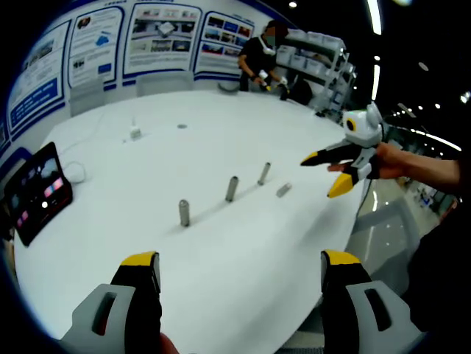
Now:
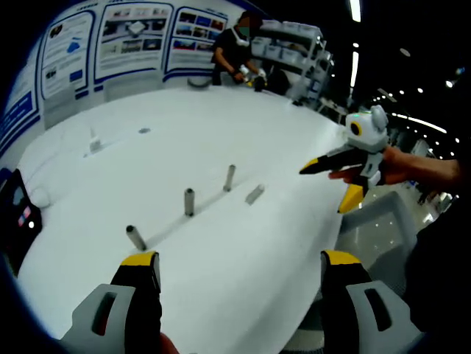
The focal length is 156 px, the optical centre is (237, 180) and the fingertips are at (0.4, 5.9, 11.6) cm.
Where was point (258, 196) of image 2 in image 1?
[286, 192]
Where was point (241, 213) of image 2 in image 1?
[271, 205]
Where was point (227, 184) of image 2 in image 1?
[261, 179]
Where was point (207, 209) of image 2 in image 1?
[244, 198]
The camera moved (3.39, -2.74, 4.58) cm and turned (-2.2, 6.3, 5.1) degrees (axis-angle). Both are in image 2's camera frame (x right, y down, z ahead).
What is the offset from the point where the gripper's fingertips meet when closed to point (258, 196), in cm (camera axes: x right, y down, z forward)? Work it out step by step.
Match in image 1: (286, 192)
Lens distortion: small
Without the rotation = (286, 192) rotated by (2.2, -6.3, -5.1) degrees = (268, 182)
Shift in y = 182 - 196 = -14 px
Pixels from centre = 182 - 180 = 2 px
Depth = (focal length × move down - pixels from centre × move ahead) / shift = (156 × (-2.74) - 2 × 4.58) / (-14) = (-427.44 - 9.16) / (-14) = -436.6 / (-14) = 31.2 cm
Right of the camera = (x - centre x) × depth / focal length = (258 - 237) × 31.2 / 156 = 4.2 cm
Down from the camera = (y - centre y) × depth / focal length = (196 - 180) × 31.2 / 156 = 3.2 cm
From the fingertips = (right, down, depth) - fingertips = (4.2, 3.2, 31.2) - (0.4, 5.9, 11.6) = (3.8, -2.7, 19.6) cm
Between the fingers? no
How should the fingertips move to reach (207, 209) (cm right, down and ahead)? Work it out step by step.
Match in image 1: (244, 198)
Lens distortion: small
Without the rotation = (244, 198) rotated by (2.2, -6.3, -5.1) degrees = (228, 192)
Shift in x = 228 - 207 = 21 px
Pixels from centre = 228 - 237 = -9 px
Depth = (focal length × move right - pixels from centre × move ahead) / shift = (156 × 3.39 - (-9) × 4.58) / 21 = (528.84 - (-41.22)) / 21 = 570.06 / 21 = 27.1 cm
Right of the camera ≈ -5.3 cm
Down from the camera ≈ 5.2 cm
From the fingertips = (right, down, depth) - fingertips = (-5.3, 5.2, 27.1) - (0.4, 5.9, 11.6) = (-5.7, -0.7, 15.5) cm
Between the fingers? no
